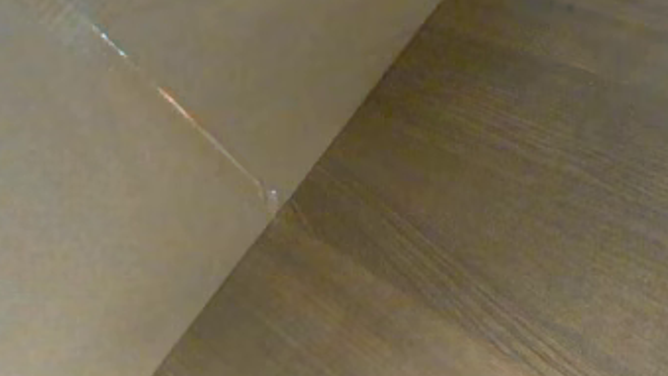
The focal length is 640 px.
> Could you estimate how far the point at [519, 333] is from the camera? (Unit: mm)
Looks like 504 millimeters.
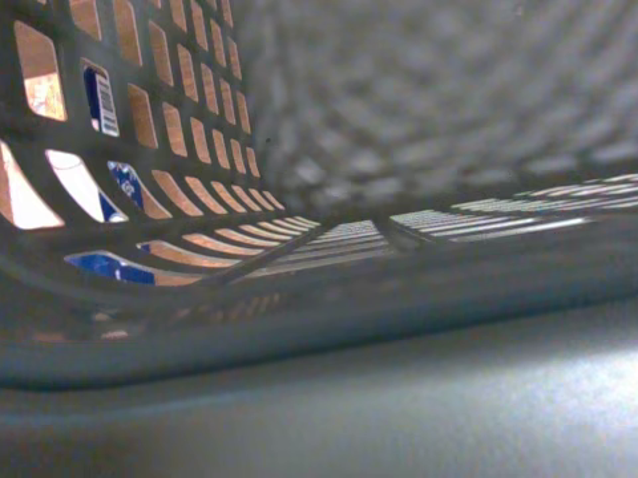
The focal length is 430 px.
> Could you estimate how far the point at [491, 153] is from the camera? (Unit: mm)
Looks like 272 millimeters.
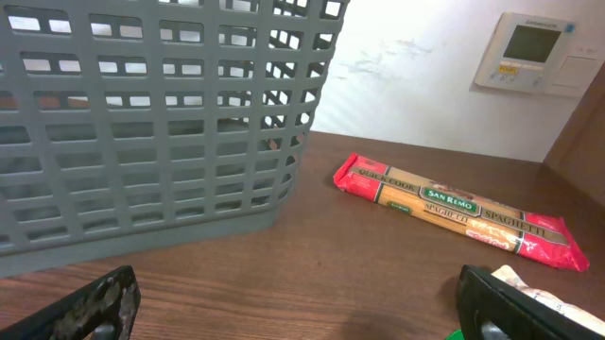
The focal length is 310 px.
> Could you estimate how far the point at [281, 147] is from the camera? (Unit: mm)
Looks like 285 millimeters.
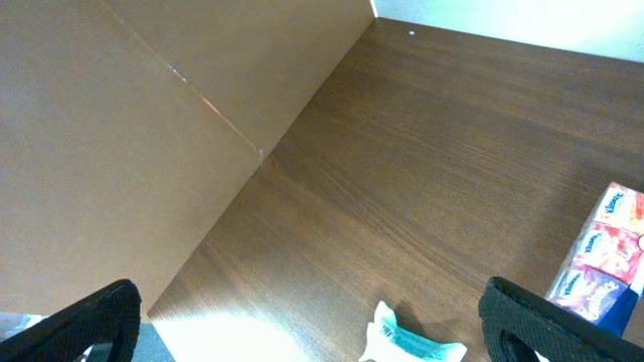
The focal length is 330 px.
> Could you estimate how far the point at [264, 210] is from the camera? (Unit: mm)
Looks like 635 millimeters.
